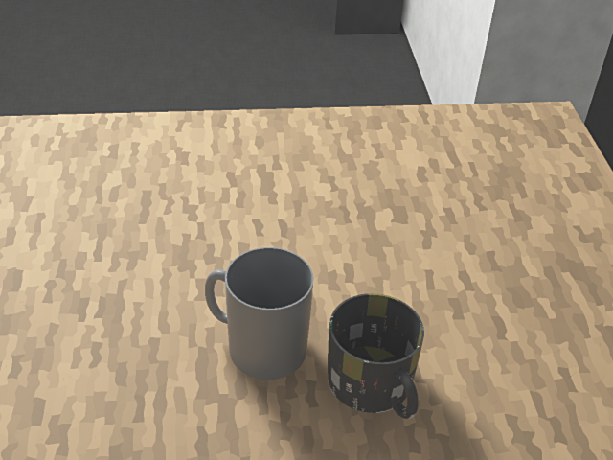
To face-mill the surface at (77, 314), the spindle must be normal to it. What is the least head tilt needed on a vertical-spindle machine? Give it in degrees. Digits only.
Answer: 0
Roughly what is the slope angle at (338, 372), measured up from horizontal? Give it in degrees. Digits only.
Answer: 88
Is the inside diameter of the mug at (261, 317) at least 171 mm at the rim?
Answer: no
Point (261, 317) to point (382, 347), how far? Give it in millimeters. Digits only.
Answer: 160
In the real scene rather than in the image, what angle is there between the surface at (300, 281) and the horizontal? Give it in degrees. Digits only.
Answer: 89
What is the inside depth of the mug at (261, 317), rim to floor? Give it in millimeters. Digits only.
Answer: 102
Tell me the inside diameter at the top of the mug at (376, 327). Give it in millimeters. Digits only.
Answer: 85
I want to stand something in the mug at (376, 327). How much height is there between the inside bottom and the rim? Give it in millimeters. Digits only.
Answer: 75
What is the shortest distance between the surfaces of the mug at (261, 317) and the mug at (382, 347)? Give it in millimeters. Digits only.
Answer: 22
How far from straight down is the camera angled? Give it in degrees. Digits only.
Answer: 48
